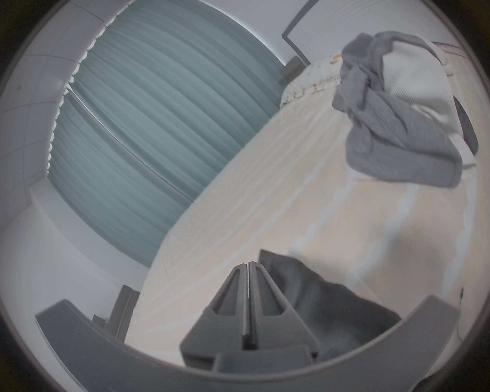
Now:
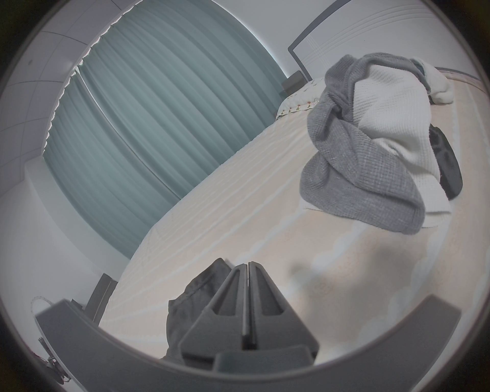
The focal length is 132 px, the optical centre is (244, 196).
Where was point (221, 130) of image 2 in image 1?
[225, 126]
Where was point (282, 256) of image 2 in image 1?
[348, 230]
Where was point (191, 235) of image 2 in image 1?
[219, 232]
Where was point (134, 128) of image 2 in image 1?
[137, 136]
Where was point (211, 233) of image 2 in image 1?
[246, 226]
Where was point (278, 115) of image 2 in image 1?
[282, 103]
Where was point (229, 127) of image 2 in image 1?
[233, 122]
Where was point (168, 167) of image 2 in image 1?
[177, 170]
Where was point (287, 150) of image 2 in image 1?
[309, 131]
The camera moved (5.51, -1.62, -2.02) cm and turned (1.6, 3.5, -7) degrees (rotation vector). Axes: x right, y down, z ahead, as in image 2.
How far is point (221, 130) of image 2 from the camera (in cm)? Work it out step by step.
Same point in image 1: (225, 126)
Lens distortion: too large to triangulate
Estimated depth ≈ 119.5 cm
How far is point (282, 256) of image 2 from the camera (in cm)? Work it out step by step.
Same point in image 1: (348, 230)
Lens distortion: too large to triangulate
Estimated depth ≈ 14.4 cm
